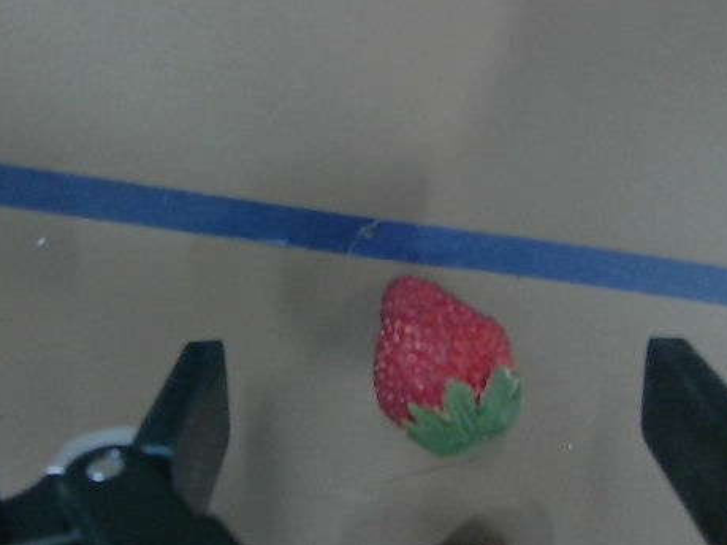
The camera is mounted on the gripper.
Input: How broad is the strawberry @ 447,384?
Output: 35 mm, roughly.
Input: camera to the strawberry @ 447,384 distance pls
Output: Looks like 158 mm.
